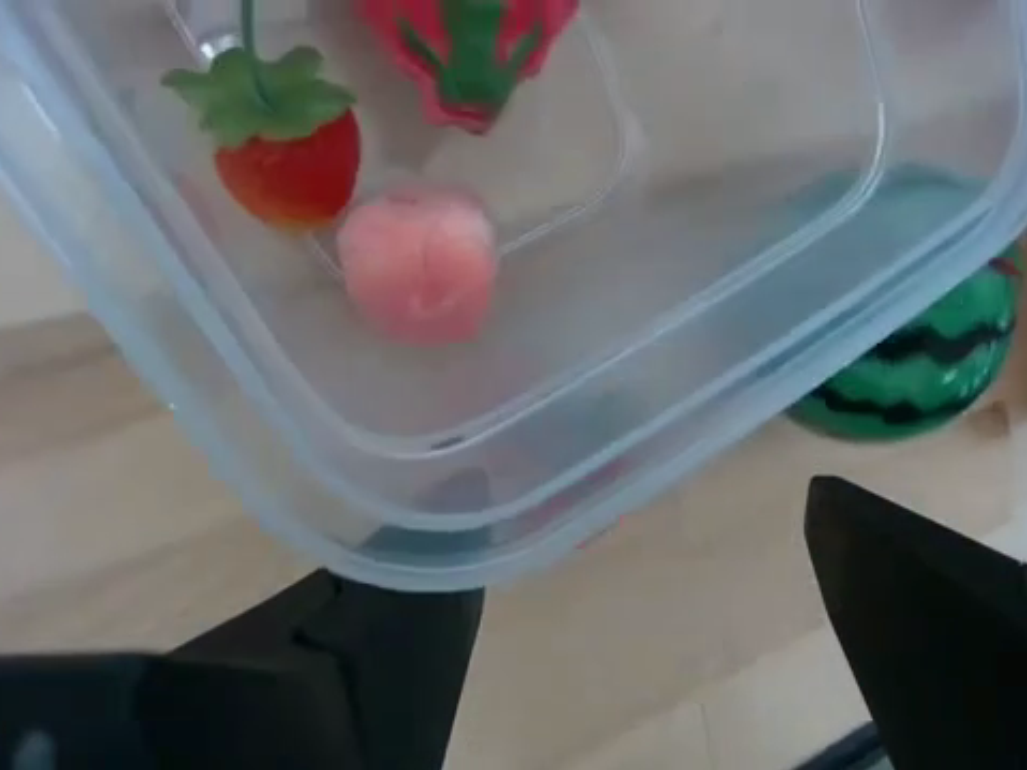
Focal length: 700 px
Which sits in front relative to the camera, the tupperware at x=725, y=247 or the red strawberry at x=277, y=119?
Going with the red strawberry.
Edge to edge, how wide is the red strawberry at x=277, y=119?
Close to 1.0 in.
